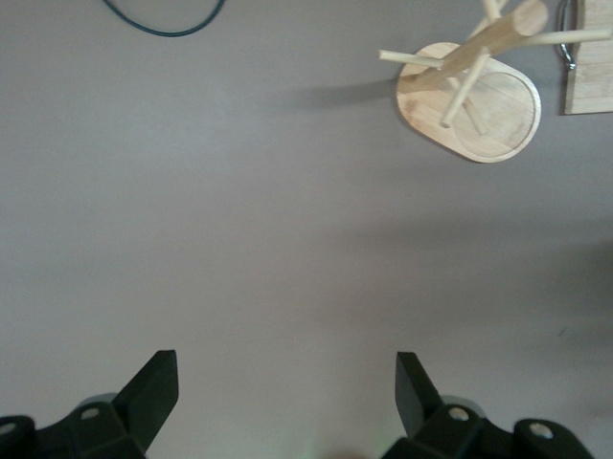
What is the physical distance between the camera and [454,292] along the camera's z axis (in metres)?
0.62

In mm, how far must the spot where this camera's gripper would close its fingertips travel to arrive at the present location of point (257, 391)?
566

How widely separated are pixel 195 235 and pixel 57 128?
0.882 ft

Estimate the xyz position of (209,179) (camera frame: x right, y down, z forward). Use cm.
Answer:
(-15.9, -8.6, 58.9)

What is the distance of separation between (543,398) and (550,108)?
0.50m

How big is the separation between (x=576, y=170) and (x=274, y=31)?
1.658ft

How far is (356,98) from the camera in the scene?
0.56m

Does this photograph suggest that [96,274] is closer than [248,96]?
No

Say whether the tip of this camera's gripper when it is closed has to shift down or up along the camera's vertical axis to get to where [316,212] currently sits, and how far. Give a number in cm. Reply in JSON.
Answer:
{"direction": "up", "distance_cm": 9.6}

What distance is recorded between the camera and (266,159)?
0.58 meters

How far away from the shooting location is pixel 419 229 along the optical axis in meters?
0.60

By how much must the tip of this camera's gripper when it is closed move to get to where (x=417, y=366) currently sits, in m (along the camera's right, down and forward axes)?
(0.050, -0.013, -0.028)

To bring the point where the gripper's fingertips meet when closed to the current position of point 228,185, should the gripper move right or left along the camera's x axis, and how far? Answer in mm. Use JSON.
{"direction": "left", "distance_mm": 118}

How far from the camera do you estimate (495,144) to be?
55.6cm

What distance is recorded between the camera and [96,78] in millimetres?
558

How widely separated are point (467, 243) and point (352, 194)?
204 millimetres

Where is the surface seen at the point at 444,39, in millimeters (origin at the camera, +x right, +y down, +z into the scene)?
(196, -281, 533)

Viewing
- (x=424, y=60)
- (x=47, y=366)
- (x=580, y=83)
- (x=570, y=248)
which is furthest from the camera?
(x=47, y=366)

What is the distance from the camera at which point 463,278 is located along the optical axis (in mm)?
616

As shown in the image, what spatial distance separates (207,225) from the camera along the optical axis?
1.988ft

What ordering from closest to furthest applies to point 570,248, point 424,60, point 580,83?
point 424,60, point 580,83, point 570,248

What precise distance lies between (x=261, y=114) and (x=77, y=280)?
42.5cm

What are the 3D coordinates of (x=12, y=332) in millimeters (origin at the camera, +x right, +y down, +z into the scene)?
(-533, 177, 661)

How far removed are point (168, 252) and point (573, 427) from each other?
791 mm

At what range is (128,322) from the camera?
650mm

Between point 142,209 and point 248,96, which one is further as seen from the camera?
point 142,209

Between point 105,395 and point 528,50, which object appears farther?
point 105,395
